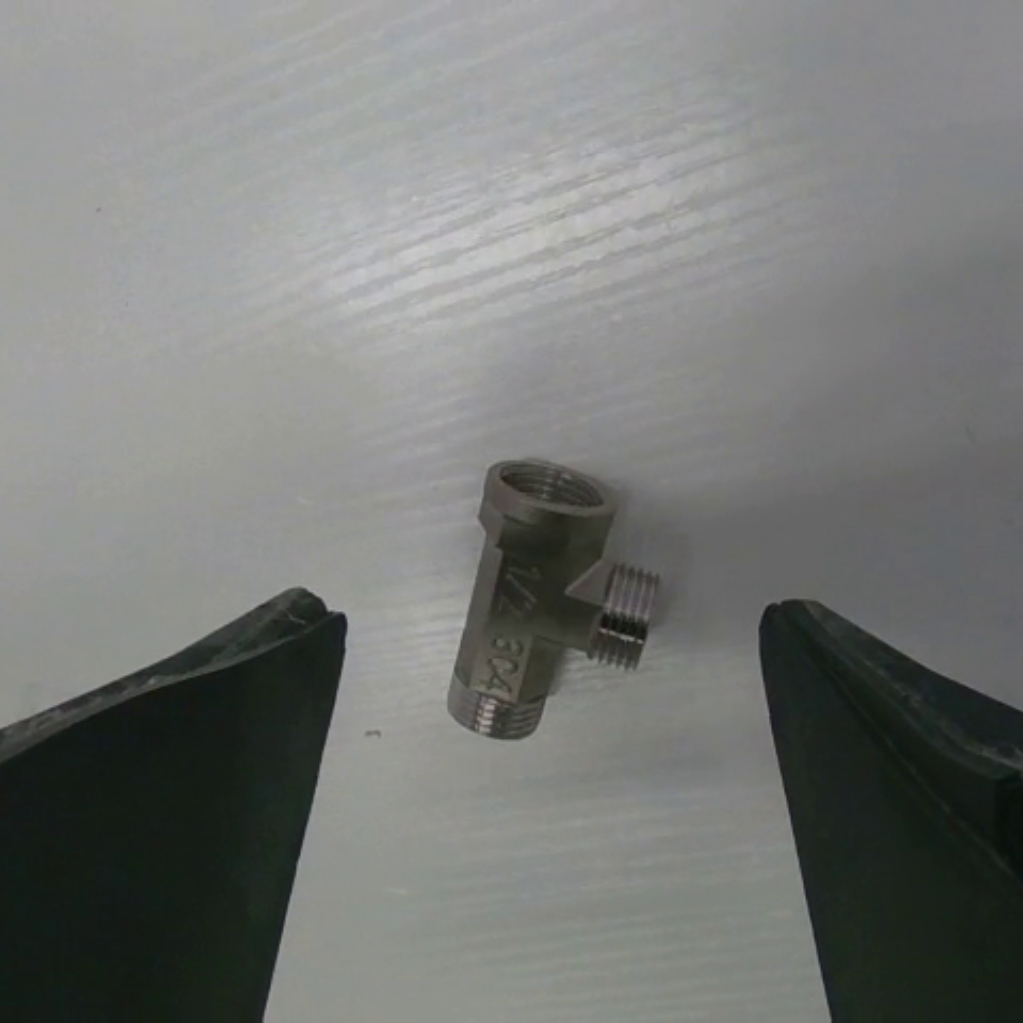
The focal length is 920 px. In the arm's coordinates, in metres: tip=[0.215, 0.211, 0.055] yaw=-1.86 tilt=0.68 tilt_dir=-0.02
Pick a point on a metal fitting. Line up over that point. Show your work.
Metal fitting: at (561, 597)
Going straight down, the gripper lands at: (583, 569)
Offset right in the image ≈ -0.005 m
Offset up in the image ≈ -0.006 m
Image right, in the arm's axes = (cos(yaw), sin(yaw)) = (cos(-1.86), sin(-1.86)) = (-0.285, -0.958)
Image up, in the arm's axes = (-sin(yaw), cos(yaw)) = (0.958, -0.285)
Move = offset right · image right + offset up · image up = -0.005 · (-0.285, -0.958) + (-0.006) · (0.958, -0.285) = (-0.004, 0.006) m
Target = tip + move = (0.215, 0.211) + (-0.004, 0.006) = (0.211, 0.217) m
Distance to move = √((-0.004)² + 0.006²) = 0.007 m
Lined up already (within 0.02 m)? 0.007 < 0.02, so yes
